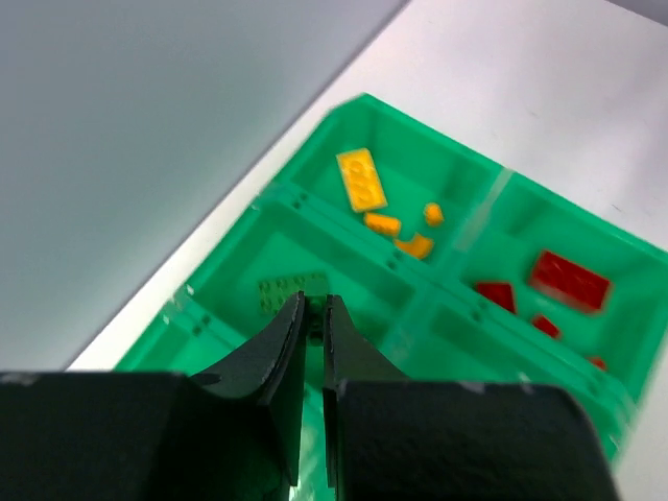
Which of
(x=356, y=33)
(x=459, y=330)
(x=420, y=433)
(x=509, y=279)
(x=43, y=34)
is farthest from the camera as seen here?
(x=356, y=33)

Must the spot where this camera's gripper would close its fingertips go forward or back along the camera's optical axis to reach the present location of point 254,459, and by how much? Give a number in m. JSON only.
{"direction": "back", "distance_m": 0.093}

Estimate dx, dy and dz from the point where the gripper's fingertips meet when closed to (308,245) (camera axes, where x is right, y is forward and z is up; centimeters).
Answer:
(-1.6, 22.7, 2.4)

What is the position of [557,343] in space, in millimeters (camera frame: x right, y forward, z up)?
(157, 282, -63)

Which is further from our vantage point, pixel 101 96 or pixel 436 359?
pixel 436 359

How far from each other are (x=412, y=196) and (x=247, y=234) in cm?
16.8

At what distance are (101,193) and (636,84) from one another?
1.829ft

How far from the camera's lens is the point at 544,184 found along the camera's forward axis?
1.367ft

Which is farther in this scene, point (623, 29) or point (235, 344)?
point (623, 29)

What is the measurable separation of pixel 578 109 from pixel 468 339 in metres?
0.309

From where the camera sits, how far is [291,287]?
37.0 cm

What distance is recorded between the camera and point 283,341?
0.096 metres

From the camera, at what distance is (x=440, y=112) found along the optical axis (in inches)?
17.76

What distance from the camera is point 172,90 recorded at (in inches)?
11.40

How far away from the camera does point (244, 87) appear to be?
35.3 centimetres

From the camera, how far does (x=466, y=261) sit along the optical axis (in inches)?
12.03

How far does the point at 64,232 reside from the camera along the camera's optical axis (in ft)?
0.923

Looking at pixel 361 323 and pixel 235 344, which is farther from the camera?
pixel 361 323

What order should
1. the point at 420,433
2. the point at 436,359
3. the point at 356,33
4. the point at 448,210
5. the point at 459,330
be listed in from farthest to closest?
the point at 356,33
the point at 448,210
the point at 436,359
the point at 459,330
the point at 420,433

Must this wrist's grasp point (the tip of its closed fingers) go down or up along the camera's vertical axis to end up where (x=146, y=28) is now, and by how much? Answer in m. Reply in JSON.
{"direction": "up", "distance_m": 0.154}

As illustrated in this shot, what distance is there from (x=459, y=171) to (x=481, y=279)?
10.1 centimetres

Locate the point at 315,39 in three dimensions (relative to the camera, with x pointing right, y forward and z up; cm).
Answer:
(-1.7, 39.8, 21.0)

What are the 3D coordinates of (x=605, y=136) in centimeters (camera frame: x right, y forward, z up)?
(29.4, 43.5, 12.6)

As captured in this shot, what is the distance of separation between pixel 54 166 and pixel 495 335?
307 millimetres

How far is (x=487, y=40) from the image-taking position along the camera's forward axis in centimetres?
48.7

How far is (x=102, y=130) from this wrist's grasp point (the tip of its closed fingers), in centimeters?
20.5

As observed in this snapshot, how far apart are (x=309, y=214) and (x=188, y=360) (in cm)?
17.0
